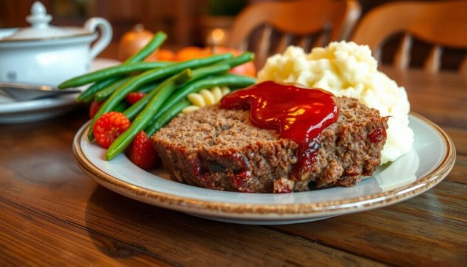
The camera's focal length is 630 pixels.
**Teleop here, how wide is the green bean @ <149, 79> so I can set the jaws, in centimetres? No need to be exact.**
1 cm

**The length of the white ceramic plate @ <276, 205> is what?
[a] 36 cm [b] 14 cm [c] 58 cm [d] 22 cm**
d

**Give the depth of the plate of food @ <264, 139> relative to the camera.
[a] 103 cm [b] 65 cm [c] 41 cm**
c

**Which one is closer to the lens, the pile of green beans or the meatloaf slice @ <266, 152>, in this image?
[a] the pile of green beans [b] the meatloaf slice**
b

**Depth to the green bean @ <149, 79>, please.
[a] 27 cm [b] 13 cm [c] 7 cm [d] 54 cm**
d

